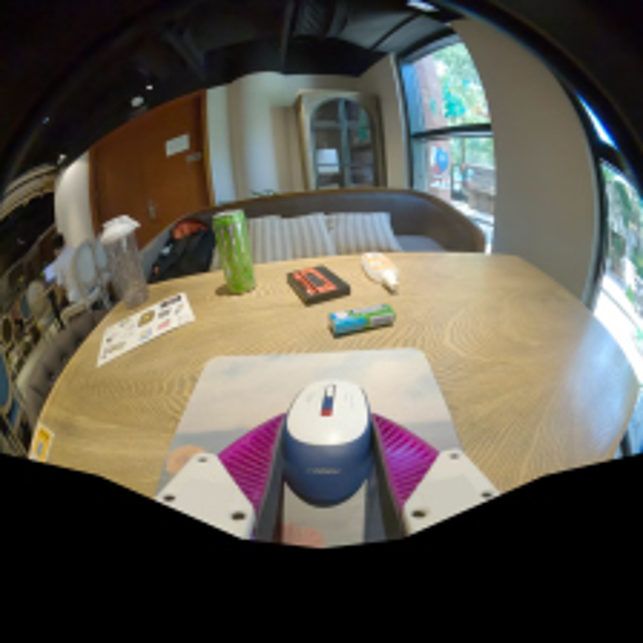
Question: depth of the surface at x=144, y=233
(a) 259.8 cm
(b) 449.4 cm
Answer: (a)

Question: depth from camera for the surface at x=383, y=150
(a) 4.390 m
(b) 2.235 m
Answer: (b)

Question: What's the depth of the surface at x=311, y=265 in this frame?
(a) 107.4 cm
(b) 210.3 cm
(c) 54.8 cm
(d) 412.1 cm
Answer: (c)

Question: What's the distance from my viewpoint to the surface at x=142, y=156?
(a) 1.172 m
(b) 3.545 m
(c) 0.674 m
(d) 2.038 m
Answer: (d)

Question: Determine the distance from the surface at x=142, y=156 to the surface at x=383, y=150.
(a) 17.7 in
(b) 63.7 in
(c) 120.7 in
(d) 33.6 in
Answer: (c)

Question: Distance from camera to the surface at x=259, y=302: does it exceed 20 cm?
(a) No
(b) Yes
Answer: (b)

